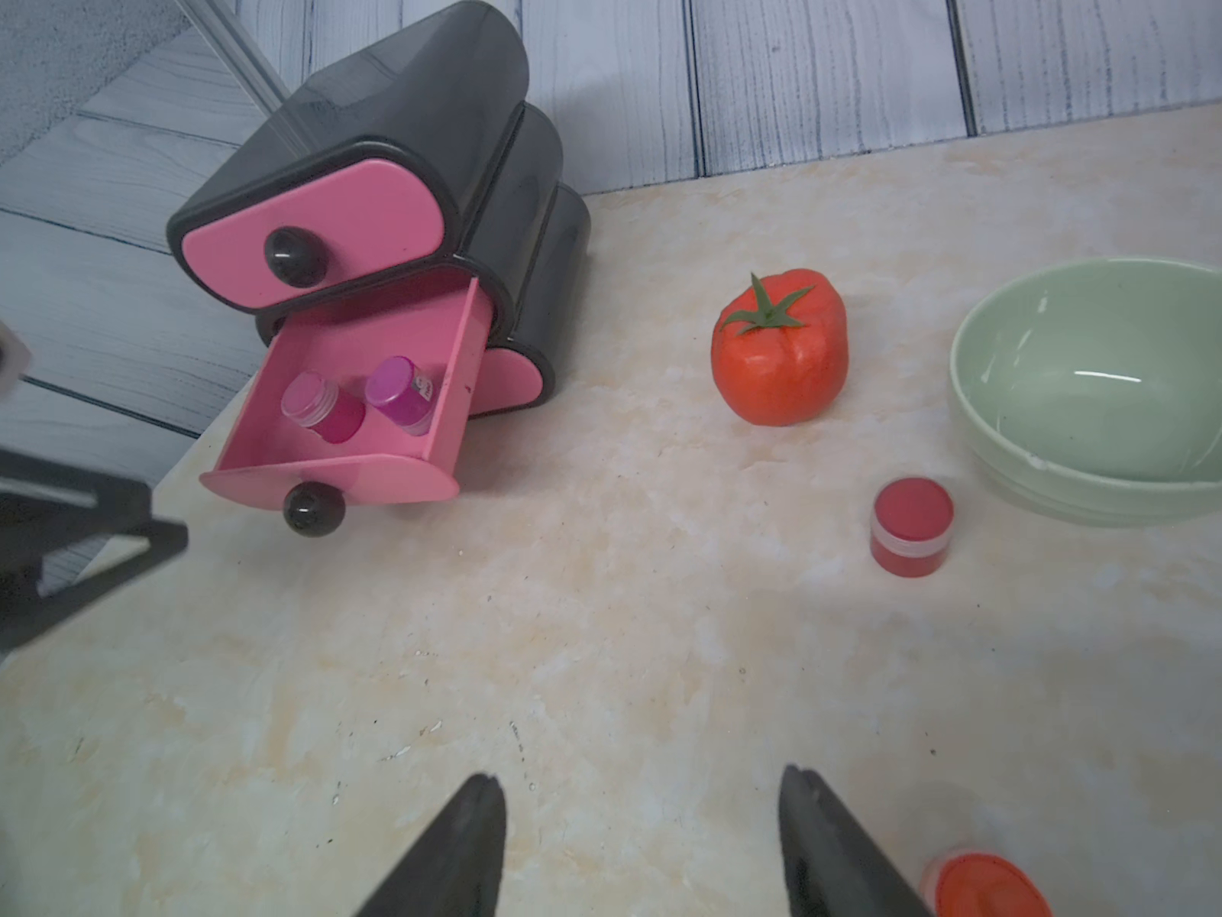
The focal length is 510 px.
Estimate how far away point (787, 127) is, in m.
0.450
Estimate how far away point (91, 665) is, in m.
0.399
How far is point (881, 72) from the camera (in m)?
0.396
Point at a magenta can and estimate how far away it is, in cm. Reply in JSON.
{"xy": [401, 390], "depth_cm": 28.7}
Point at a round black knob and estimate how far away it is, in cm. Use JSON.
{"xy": [293, 250], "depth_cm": 28.2}
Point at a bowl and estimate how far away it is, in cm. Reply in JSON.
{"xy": [1144, 383], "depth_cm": 22.7}
